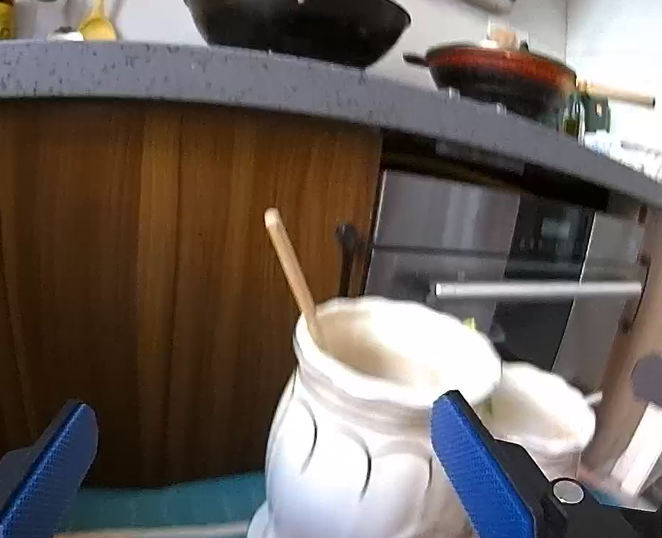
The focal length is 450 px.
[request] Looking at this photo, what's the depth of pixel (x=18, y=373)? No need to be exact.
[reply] Around 32 centimetres.
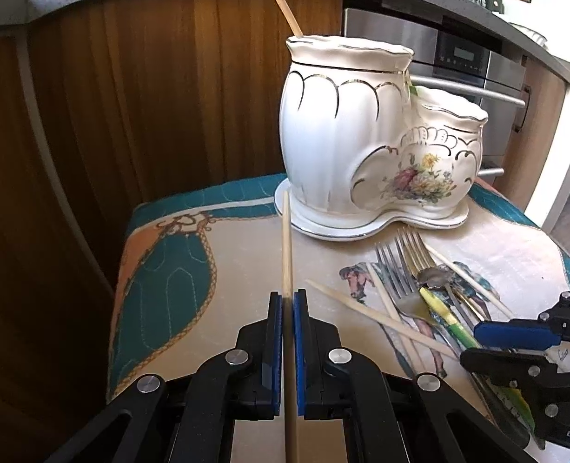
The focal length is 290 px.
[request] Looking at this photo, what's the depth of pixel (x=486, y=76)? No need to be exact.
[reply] Around 46 centimetres.
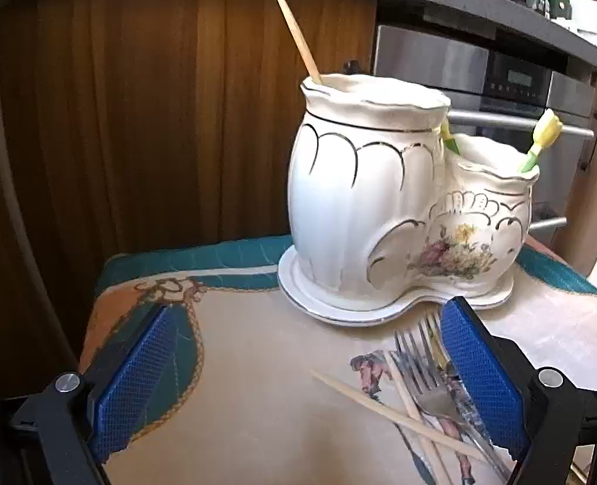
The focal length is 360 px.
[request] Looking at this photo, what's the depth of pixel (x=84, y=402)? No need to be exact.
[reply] Around 7 centimetres.
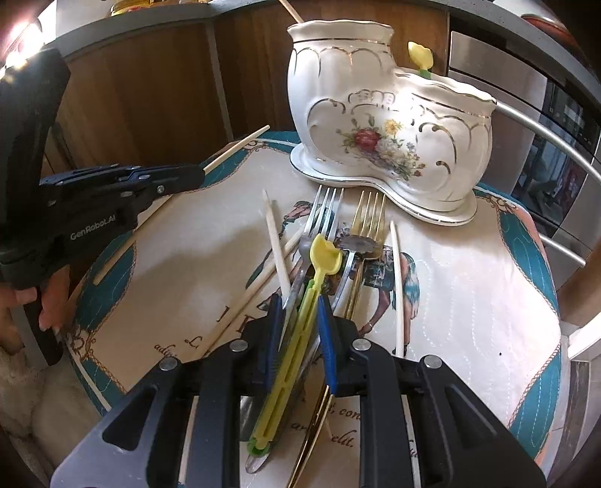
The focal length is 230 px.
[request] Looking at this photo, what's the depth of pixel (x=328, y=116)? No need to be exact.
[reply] Around 15 centimetres.
